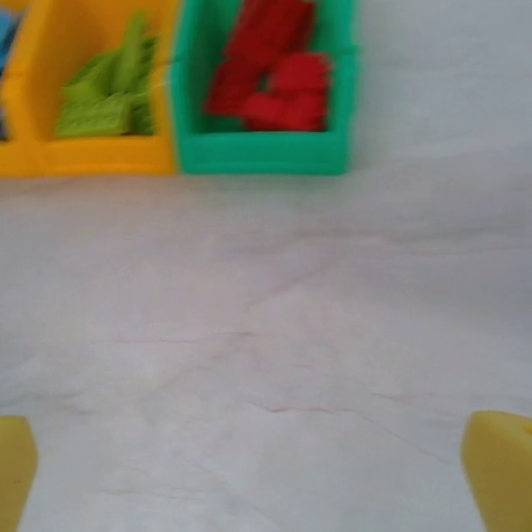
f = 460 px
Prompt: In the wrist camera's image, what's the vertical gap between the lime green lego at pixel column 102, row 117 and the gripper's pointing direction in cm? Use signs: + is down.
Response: -2.1

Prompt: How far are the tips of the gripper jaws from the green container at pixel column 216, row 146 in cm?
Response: 25.7

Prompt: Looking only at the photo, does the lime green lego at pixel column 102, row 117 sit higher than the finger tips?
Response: yes

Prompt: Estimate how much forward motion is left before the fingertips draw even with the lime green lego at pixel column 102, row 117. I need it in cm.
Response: 30.1

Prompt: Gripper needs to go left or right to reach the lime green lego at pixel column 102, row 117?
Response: left

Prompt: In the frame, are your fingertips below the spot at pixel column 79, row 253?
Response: yes

